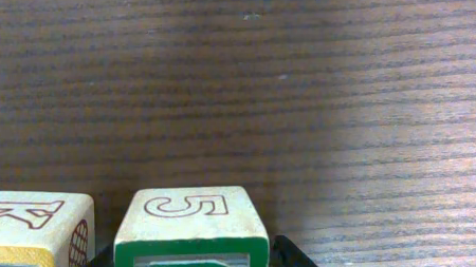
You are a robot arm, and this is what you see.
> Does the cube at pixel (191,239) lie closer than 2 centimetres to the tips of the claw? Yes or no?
No
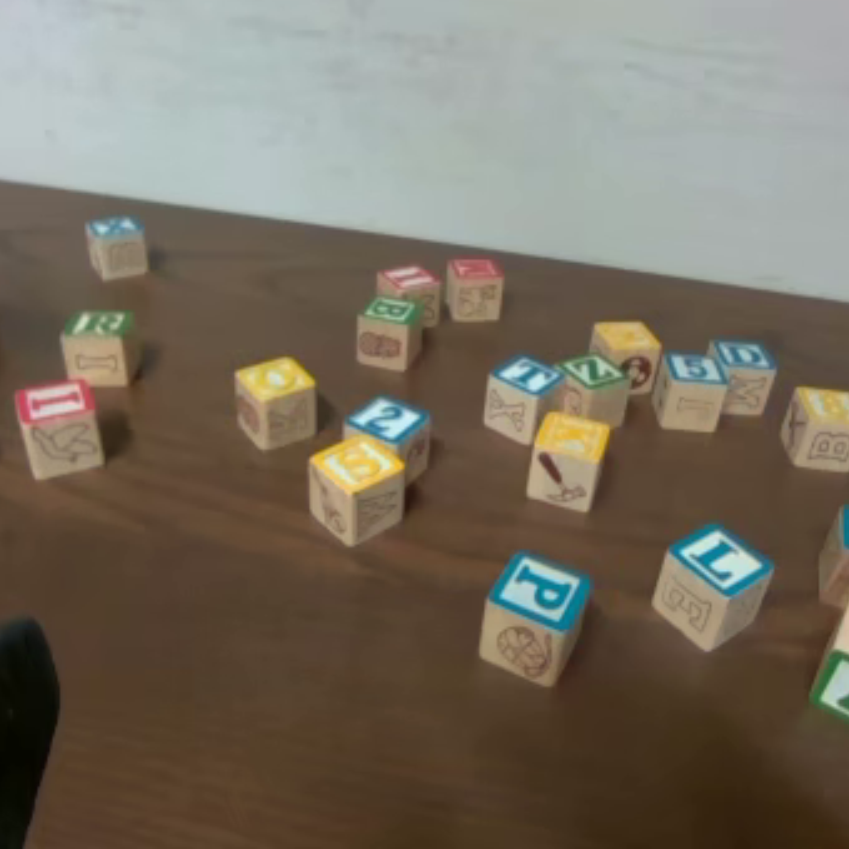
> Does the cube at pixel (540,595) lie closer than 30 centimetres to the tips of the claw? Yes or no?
Yes
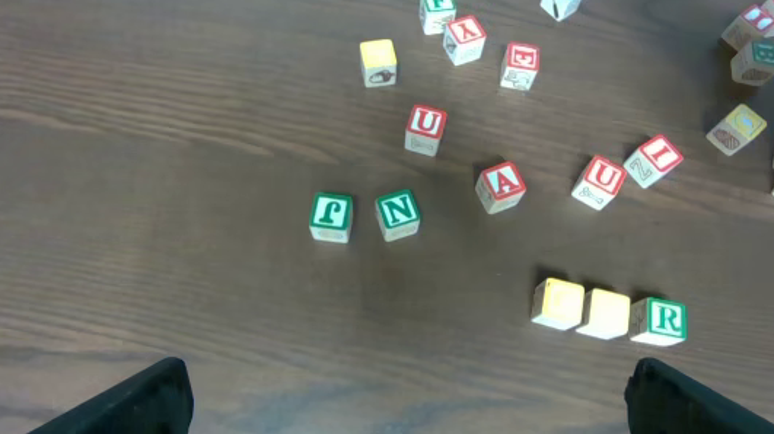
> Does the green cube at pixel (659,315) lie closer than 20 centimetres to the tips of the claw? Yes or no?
No
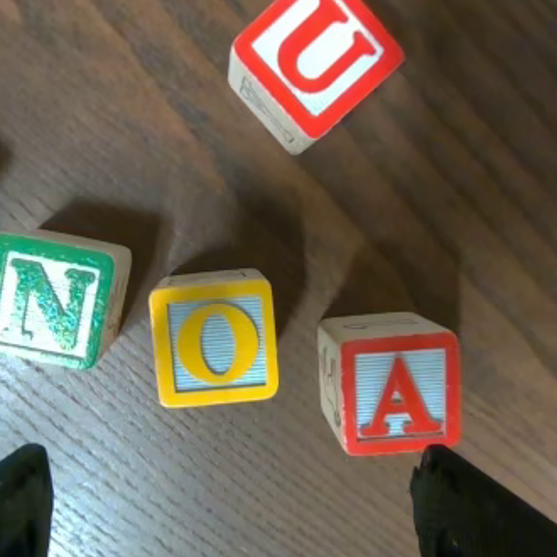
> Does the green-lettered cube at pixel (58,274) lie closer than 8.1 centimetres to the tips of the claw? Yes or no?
Yes
